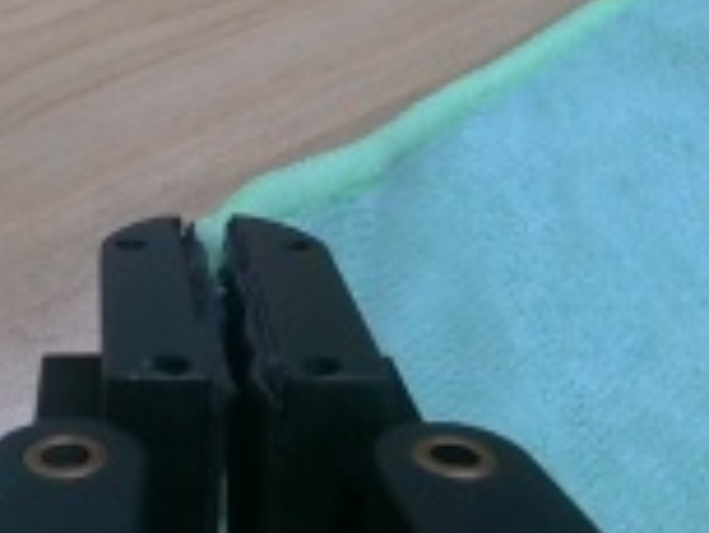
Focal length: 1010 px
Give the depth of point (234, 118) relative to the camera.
0.200 m.
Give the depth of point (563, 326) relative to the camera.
0.199 m.
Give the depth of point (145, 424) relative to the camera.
0.083 m.
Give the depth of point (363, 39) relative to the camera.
0.225 m.
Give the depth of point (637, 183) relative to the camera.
0.228 m.
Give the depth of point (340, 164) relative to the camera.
0.201 m.
